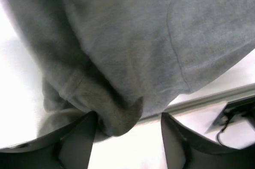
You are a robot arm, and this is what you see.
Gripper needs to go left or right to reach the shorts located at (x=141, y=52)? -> right
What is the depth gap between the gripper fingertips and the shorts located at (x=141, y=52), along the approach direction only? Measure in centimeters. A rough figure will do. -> 5
